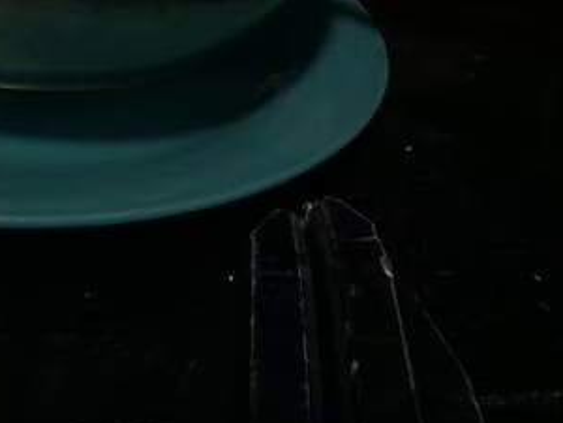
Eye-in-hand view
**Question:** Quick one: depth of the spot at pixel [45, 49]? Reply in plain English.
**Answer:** Around 6.7 in.

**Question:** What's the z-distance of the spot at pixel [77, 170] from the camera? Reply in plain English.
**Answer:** Looks like 7.0 in.

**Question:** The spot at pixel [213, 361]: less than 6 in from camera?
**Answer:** yep

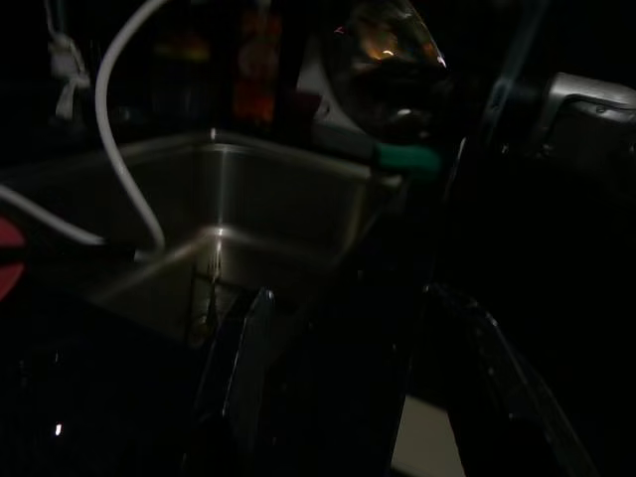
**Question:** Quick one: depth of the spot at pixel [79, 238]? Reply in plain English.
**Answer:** Around 17.7 in.

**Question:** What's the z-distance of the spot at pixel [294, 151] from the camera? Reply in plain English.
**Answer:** Looks like 27.8 in.

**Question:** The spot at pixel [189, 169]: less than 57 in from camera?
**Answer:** yep

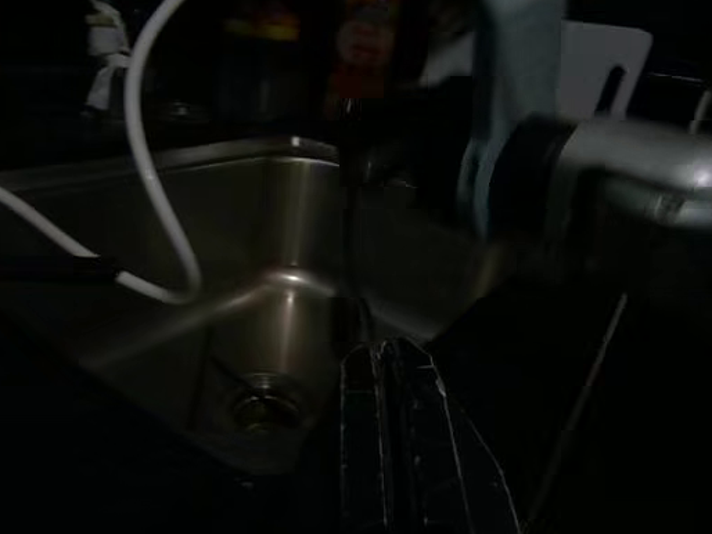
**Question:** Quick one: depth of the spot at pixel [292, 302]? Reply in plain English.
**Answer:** Around 28.1 in.

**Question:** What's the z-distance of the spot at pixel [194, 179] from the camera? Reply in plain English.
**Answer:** Looks like 23.5 in.

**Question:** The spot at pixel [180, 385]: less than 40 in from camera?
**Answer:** yep

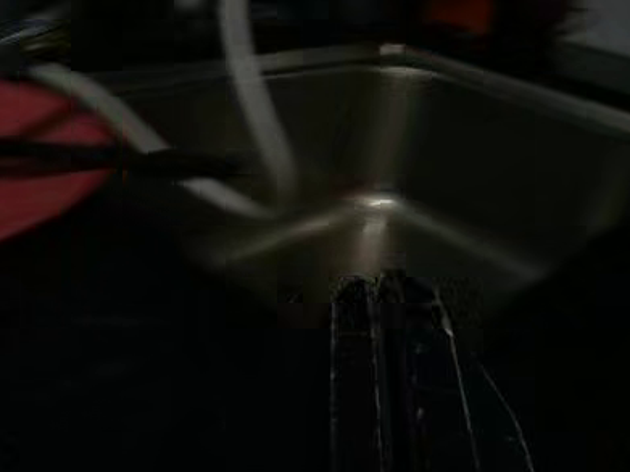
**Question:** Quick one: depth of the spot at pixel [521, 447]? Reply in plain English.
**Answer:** Around 2.9 in.

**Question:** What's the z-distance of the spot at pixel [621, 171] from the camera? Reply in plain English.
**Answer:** Looks like 23.4 in.

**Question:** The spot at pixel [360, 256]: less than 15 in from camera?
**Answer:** nope

